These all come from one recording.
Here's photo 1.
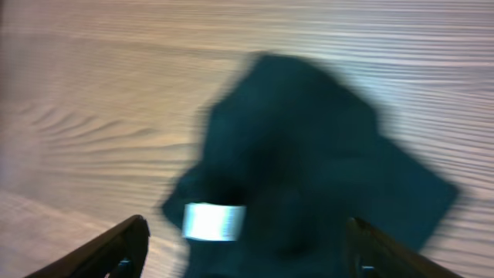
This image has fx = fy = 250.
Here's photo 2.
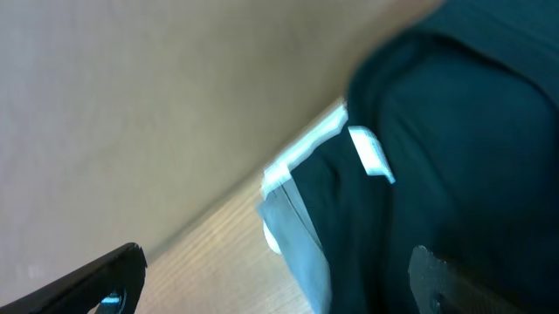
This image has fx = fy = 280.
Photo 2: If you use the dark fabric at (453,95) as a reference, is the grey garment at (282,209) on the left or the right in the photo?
left

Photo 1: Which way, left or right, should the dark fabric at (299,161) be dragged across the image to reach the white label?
left

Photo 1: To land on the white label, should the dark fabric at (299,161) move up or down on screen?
down

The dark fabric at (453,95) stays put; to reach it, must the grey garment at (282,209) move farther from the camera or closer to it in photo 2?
closer

